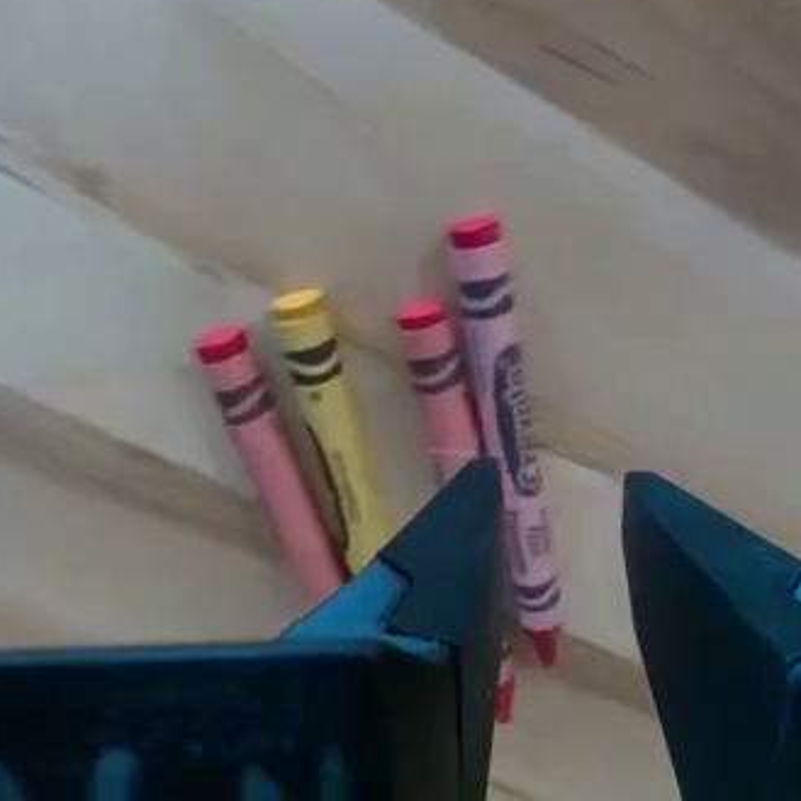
Quick one, camera's view: which side of the yellow crayon at pixel (312,354) is closer to the gripper, left or right? Answer in JSON. Answer: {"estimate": "right"}
With only leftward moves allowed in the camera's view, which of the yellow crayon at pixel (312,354) or the magenta crayon at pixel (480,256) should be moved to close the gap between them? Answer in JSON. Answer: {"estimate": "the magenta crayon"}
